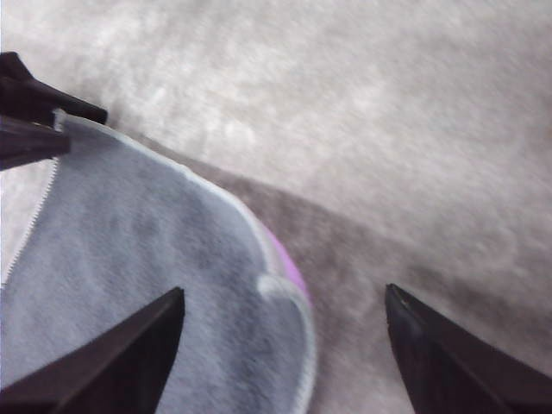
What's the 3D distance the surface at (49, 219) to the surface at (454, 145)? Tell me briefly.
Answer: About 0.265 metres, straight-line.
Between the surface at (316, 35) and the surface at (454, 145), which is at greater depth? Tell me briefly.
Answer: the surface at (316, 35)
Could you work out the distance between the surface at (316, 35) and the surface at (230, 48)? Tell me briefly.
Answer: Looks like 0.057 metres.
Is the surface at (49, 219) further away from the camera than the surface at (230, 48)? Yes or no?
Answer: yes
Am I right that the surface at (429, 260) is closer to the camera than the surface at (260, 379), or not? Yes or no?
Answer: yes
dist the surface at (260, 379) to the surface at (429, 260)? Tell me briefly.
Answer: Close to 0.080 metres.
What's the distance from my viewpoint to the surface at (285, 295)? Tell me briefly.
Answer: Looks like 0.121 metres.
